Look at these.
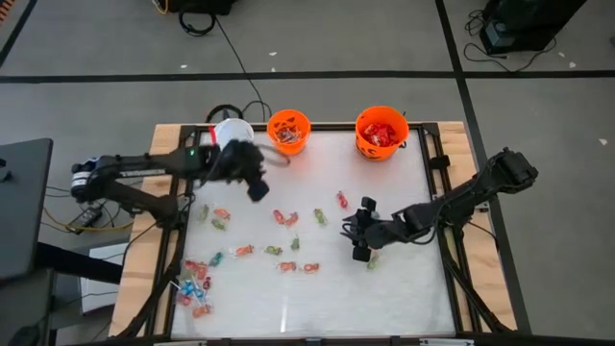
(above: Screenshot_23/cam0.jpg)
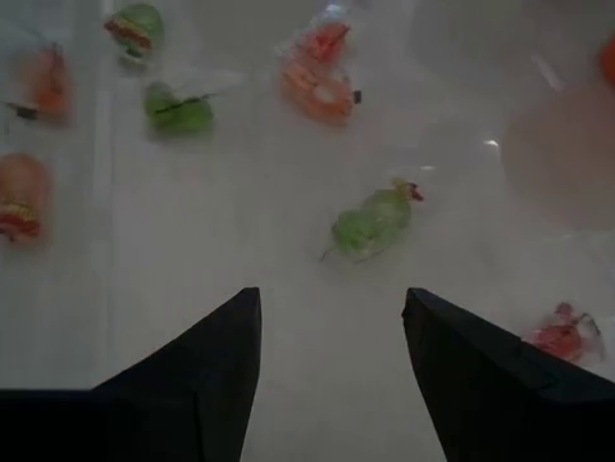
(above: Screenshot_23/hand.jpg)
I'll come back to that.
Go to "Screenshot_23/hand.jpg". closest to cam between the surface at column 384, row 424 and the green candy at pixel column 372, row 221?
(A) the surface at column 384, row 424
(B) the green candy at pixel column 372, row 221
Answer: A
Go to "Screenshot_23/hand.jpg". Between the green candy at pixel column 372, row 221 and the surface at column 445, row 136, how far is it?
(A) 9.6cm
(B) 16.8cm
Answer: A
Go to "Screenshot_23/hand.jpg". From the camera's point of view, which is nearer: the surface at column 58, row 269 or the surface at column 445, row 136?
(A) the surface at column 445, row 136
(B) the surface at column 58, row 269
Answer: B
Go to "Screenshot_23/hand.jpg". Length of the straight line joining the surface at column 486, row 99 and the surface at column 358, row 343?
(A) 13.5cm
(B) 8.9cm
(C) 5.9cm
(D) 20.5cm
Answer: D
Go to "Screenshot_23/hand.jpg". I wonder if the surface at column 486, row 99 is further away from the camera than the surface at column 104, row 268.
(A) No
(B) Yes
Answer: B
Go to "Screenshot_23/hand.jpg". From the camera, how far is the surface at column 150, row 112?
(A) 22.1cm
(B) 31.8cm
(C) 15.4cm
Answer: A
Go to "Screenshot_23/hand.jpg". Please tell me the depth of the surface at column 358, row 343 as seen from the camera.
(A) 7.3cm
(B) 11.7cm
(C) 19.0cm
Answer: C
